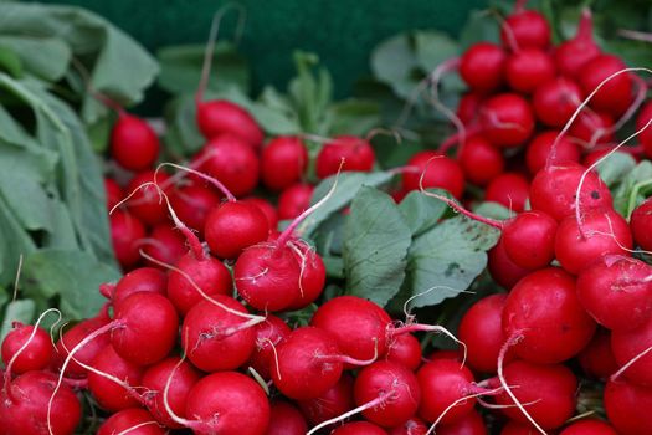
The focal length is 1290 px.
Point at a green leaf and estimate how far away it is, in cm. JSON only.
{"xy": [375, 246], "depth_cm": 51.2}
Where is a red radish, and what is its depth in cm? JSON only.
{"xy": [547, 317], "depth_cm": 44.8}
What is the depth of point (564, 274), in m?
0.454
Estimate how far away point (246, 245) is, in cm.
46.8
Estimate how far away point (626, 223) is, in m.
0.461
